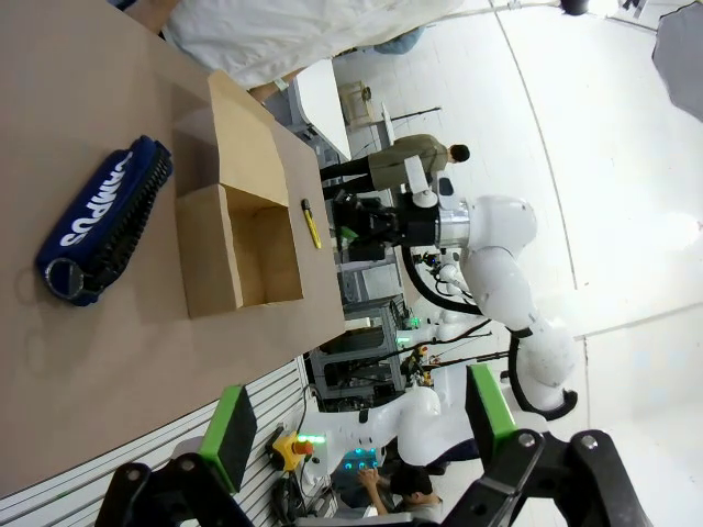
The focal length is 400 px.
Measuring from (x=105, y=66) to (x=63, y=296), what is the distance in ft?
1.100

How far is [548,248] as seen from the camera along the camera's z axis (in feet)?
12.409

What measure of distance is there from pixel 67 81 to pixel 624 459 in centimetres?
432.0

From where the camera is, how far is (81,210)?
0.347 m

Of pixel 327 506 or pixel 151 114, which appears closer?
pixel 151 114

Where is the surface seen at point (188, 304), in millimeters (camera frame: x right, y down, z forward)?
(-239, 50, 544)

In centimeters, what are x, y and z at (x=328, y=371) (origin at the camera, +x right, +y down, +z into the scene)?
(-17.4, 74.1, 283.4)

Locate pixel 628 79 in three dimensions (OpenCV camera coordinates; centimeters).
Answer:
(307.7, -212.3, 331.1)

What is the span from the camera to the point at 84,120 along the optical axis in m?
0.382

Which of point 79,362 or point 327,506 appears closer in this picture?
point 79,362

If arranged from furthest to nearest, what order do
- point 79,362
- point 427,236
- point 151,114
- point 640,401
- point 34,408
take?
point 640,401
point 427,236
point 151,114
point 79,362
point 34,408

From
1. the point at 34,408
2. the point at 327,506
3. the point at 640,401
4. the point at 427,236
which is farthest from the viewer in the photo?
the point at 640,401

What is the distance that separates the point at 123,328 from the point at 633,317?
447.7 cm

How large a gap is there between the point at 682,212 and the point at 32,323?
16.085 ft

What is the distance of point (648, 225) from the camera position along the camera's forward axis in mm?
3383

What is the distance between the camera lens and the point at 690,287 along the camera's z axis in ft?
10.522

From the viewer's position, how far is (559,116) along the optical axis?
3635 mm

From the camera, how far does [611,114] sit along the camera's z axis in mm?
3437

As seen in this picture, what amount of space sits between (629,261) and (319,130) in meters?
3.731

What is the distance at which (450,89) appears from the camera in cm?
398.4

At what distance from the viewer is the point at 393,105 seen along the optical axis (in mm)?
4197

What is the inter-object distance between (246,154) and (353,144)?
3.358 metres

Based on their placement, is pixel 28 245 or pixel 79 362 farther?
pixel 79 362
